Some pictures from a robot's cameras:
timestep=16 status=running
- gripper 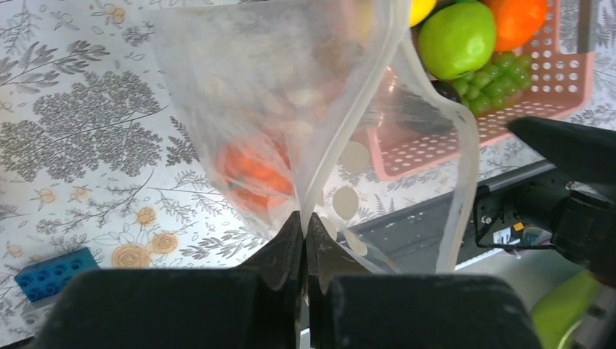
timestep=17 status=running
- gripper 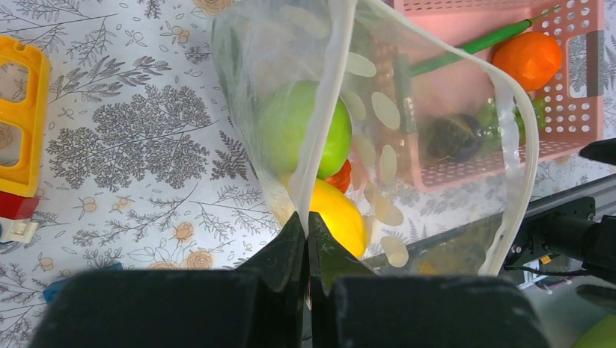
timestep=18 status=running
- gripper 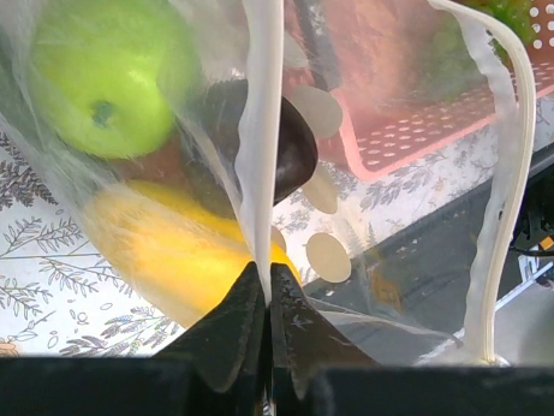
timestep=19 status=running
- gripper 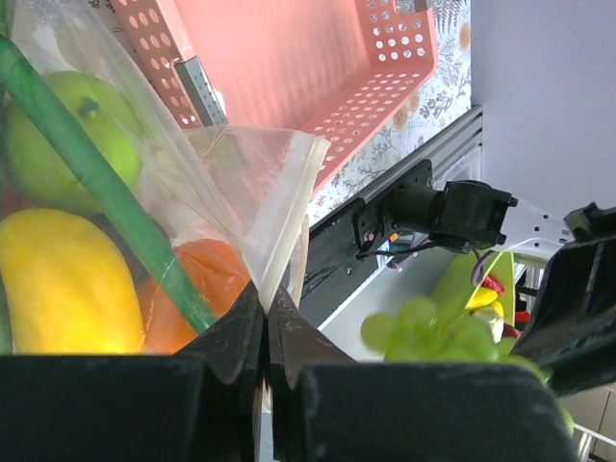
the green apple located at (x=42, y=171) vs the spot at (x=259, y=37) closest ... the green apple located at (x=42, y=171)
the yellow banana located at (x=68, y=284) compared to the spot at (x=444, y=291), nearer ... the yellow banana located at (x=68, y=284)
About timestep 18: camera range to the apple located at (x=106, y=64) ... 22.3 cm
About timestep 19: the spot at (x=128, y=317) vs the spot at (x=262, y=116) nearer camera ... the spot at (x=128, y=317)
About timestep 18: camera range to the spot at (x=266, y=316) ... 10.6 cm
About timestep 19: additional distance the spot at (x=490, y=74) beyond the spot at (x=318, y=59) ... 31.2 cm
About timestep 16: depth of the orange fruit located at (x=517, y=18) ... 34.9 cm
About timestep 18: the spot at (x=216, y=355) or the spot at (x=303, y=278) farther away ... the spot at (x=303, y=278)
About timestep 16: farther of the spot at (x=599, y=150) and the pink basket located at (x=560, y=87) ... the pink basket located at (x=560, y=87)
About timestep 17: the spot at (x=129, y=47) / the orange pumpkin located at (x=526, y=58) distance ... 46.5 cm
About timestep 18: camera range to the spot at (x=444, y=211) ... 49.1 cm
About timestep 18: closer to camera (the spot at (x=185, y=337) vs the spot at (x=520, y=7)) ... the spot at (x=185, y=337)
